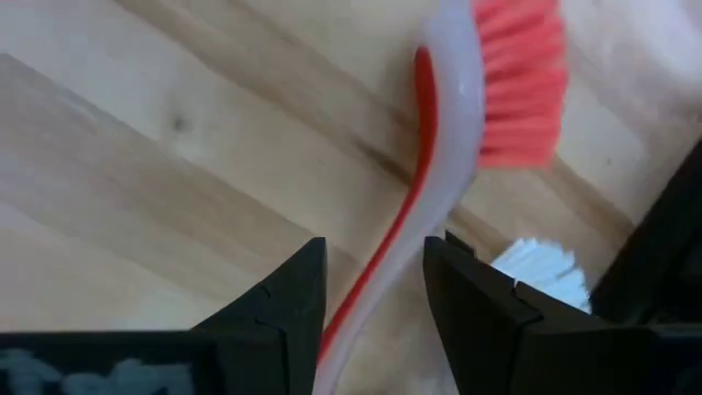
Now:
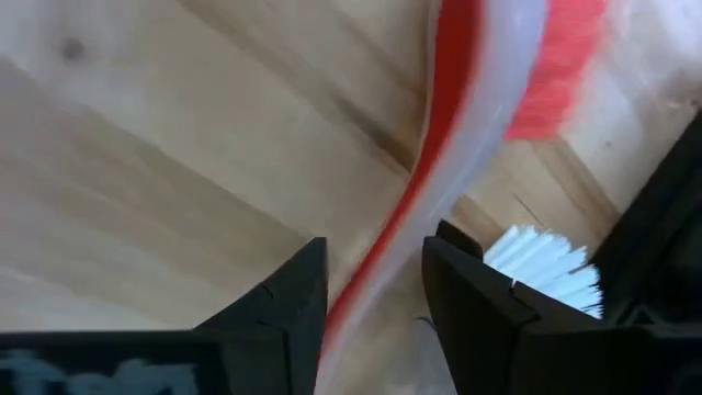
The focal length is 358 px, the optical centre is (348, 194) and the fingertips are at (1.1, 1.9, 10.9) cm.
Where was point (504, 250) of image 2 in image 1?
[512, 259]
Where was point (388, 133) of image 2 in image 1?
[395, 162]
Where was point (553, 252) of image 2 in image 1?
[548, 259]
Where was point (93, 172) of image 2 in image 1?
[189, 203]
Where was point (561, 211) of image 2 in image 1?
[568, 223]
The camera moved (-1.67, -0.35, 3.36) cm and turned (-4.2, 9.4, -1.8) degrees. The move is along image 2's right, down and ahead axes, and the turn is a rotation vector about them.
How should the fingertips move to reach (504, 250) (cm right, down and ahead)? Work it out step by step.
Same point in image 1: (512, 259)
Lens distortion: small
Without the rotation = (512, 259) rotated by (4.2, -9.4, 1.8) degrees = (443, 233)
Disparity in x = 443 - 504 = -61 px
Pixels from centre = 443 - 348 = 95 px
Depth = (focal length * move right - pixels from centre * move ahead) / disparity = (358 * (-1.67) - 95 * 3.36) / (-61) = (-597.86 - 319.2) / (-61) = -917.06 / (-61) = 15.0 cm
Right of the camera = (x - centre x) * depth / focal length = (504 - 348) * 15.0 / 358 = 6.5 cm
Down from the camera = (y - centre y) * depth / focal length = (250 - 194) * 15.0 / 358 = 2.3 cm
From the fingertips = (right, down, depth) - fingertips = (6.5, 2.3, 15.0) - (1.1, 1.9, 10.9) = (5.4, 0.4, 4.1) cm
Between the fingers? no
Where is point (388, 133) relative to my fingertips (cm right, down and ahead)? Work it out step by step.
Same point in image 1: (395, 162)
Lens distortion: small
Without the rotation = (395, 162) rotated by (4.2, -9.4, 1.8) degrees = (338, 136)
Disparity in x = 338 - 388 = -50 px
Pixels from centre = 338 - 348 = -10 px
Depth = (focal length * move right - pixels from centre * move ahead) / disparity = (358 * (-1.67) - (-10) * 3.36) / (-50) = (-597.86 - (-33.6)) / (-50) = -564.26 / (-50) = 11.3 cm
Right of the camera = (x - centre x) * depth / focal length = (388 - 348) * 11.3 / 358 = 1.3 cm
Down from the camera = (y - centre y) * depth / focal length = (133 - 194) * 11.3 / 358 = -1.9 cm
From the fingertips = (right, down, depth) - fingertips = (1.3, -1.9, 11.3) - (1.1, 1.9, 10.9) = (0.2, -3.8, 0.4) cm
Between the fingers? no
